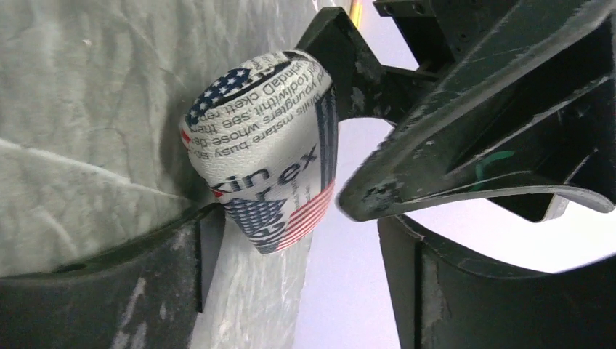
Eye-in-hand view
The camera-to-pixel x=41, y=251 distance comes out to 6.8 centimetres.
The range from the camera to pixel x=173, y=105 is 10.1 centimetres.
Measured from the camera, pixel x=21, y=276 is 6.4 centimetres away.
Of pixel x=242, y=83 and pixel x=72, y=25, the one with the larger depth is pixel x=242, y=83.
